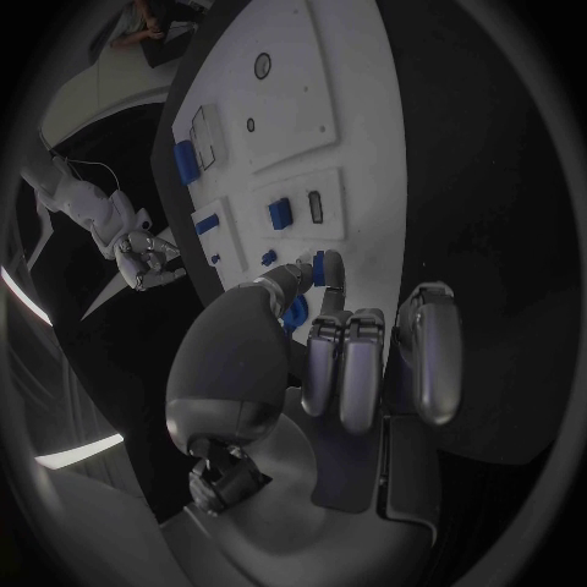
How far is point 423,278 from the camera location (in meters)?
0.118

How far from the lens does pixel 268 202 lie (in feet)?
0.566

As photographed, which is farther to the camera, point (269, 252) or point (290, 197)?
point (269, 252)

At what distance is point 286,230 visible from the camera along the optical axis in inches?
7.02

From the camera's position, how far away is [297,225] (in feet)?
0.542

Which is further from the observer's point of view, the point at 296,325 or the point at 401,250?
the point at 296,325

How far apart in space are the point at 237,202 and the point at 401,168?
20.4cm

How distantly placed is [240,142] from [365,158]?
14.6cm

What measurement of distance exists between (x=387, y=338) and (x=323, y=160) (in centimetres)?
15.8

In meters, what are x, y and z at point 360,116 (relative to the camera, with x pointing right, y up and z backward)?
(0.046, 0.102, -0.088)

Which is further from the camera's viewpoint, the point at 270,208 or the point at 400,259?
the point at 270,208

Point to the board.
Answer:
(295, 69)

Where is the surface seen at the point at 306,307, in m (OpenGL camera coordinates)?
(0.014, -0.014, -0.227)

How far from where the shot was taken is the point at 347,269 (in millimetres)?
162

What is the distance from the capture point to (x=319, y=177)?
0.125 metres

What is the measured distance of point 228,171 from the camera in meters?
0.198

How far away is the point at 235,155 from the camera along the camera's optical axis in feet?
0.578

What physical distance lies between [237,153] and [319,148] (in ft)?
0.375
